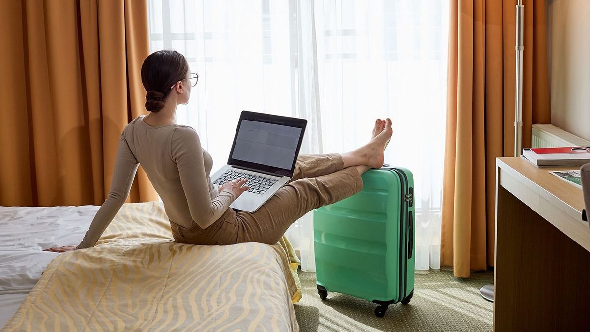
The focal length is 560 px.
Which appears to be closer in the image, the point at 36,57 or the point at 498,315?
the point at 498,315

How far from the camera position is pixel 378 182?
245 centimetres

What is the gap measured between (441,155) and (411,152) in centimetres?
16

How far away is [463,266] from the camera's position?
2.94 meters

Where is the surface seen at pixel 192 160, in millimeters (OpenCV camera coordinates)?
(-329, -17, 1785)

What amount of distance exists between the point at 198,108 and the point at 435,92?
128 cm

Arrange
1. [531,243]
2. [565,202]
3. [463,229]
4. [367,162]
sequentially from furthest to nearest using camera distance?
[463,229], [367,162], [531,243], [565,202]

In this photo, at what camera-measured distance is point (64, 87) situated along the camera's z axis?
290 cm

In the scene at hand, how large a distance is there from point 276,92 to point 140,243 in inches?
54.7

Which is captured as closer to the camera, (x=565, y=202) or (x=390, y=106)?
(x=565, y=202)

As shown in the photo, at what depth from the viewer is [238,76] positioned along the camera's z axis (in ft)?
9.82

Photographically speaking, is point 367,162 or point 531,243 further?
point 367,162

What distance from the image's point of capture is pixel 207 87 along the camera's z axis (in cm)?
301

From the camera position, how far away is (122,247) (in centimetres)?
183

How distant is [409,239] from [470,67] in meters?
0.97

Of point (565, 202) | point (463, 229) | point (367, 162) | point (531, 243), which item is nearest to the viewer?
point (565, 202)

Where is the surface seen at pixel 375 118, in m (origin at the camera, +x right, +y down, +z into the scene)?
(0.44, -0.26, 3.02)

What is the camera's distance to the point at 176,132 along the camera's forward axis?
182 cm

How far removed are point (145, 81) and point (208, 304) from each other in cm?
87

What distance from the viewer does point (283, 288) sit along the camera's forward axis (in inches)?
62.4

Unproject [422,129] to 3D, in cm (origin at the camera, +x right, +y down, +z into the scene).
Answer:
(69, -20, 301)

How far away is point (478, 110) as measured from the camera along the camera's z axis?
2873 millimetres

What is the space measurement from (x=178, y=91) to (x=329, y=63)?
4.09 ft
